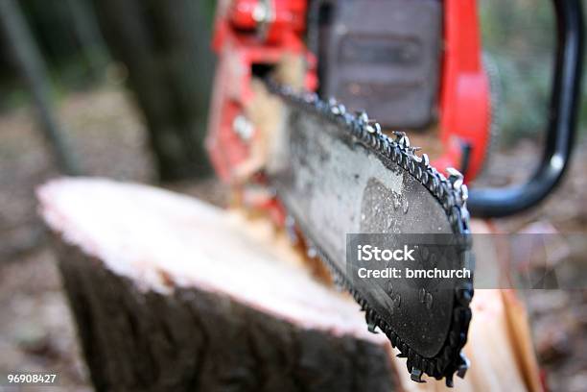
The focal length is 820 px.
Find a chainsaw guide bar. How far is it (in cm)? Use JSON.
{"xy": [373, 199], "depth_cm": 46.9}
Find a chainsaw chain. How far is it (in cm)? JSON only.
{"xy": [448, 202], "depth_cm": 39.9}
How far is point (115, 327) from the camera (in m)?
0.624
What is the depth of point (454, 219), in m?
0.392
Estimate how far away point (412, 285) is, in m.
0.435
